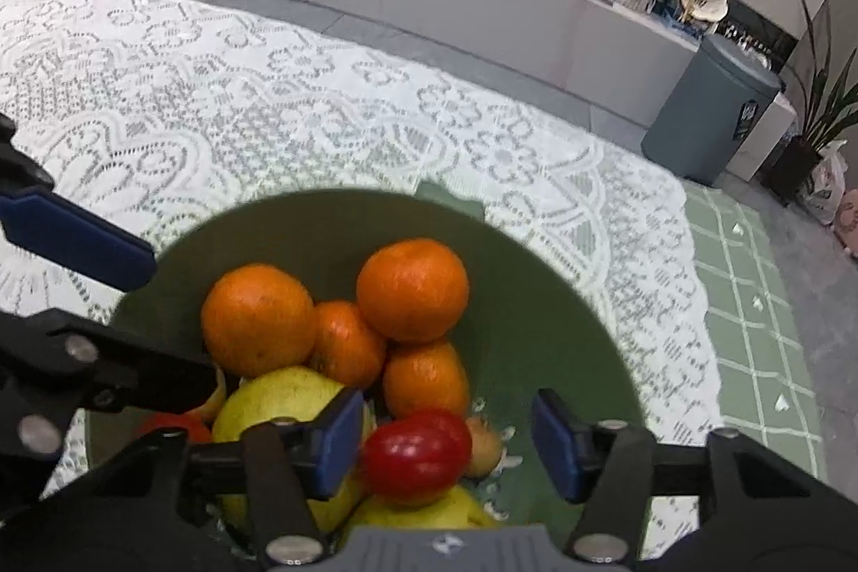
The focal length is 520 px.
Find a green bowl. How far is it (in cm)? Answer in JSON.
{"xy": [524, 336], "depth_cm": 23.3}
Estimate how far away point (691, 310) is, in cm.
36.4
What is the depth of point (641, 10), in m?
1.352
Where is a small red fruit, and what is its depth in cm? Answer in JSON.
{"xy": [416, 458], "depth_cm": 16.2}
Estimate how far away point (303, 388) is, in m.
0.176
